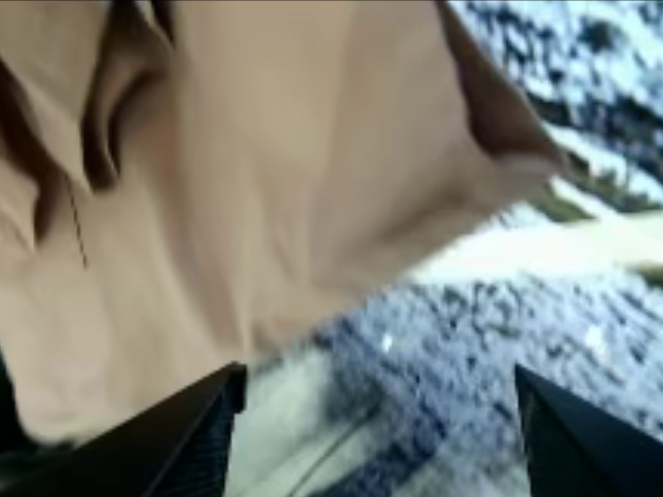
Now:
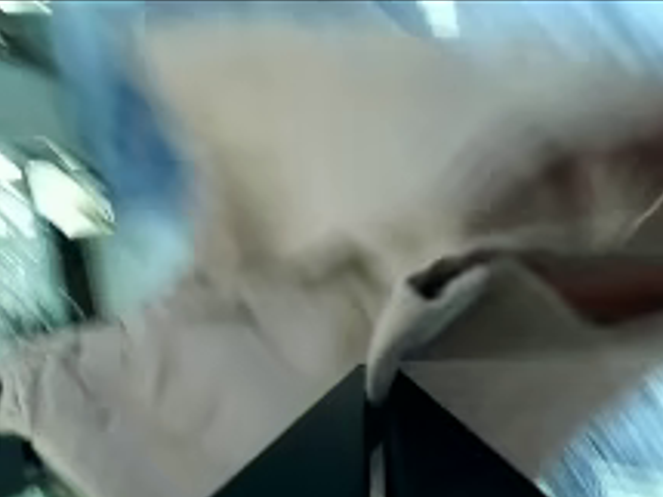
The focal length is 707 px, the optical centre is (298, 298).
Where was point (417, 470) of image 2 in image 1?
on the gripper
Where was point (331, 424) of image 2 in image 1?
on the gripper
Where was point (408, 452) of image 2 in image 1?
on the gripper
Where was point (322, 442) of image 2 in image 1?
on the gripper
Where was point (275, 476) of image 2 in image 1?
on the gripper
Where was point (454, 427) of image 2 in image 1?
on the gripper
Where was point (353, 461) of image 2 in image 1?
on the gripper
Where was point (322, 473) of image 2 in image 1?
on the gripper
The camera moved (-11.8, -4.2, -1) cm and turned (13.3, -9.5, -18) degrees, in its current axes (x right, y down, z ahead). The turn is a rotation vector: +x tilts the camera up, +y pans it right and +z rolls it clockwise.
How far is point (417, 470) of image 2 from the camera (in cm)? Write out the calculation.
Same point in image 1: it moves with the camera, so can't triangulate
Depth by eye ~ 11.4 cm
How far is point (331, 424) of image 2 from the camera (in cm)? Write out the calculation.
Same point in image 1: it moves with the camera, so can't triangulate
Depth by eye ~ 13.0 cm
